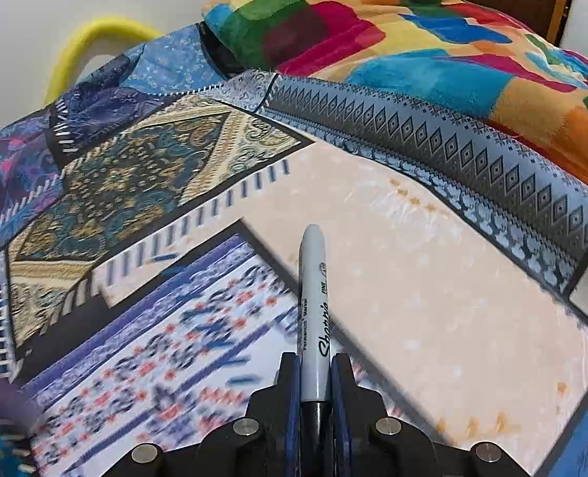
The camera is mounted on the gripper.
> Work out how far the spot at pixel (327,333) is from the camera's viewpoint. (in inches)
4.7 inches.
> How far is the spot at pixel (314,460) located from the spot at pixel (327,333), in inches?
1.9 inches.
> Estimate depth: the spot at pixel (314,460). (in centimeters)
8.2 centimeters.
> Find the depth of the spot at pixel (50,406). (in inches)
4.4 inches.
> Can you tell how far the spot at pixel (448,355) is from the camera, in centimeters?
11.7 centimeters.
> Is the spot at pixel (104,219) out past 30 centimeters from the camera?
No.
